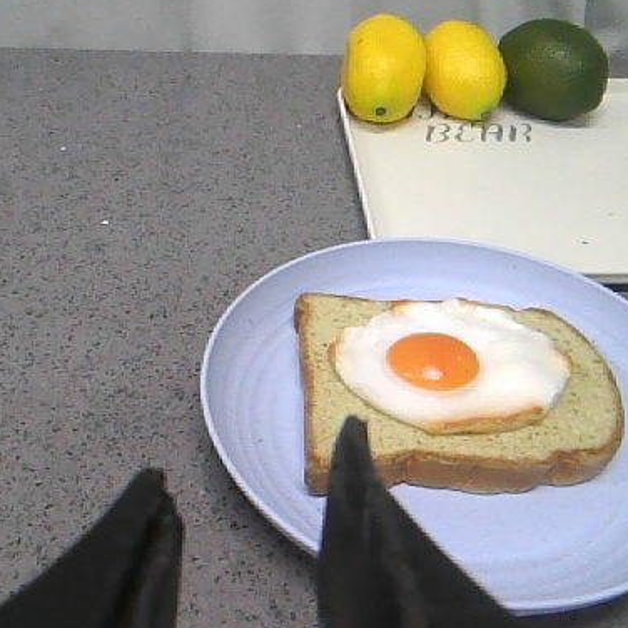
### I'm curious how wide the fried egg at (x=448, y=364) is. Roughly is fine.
10 centimetres.

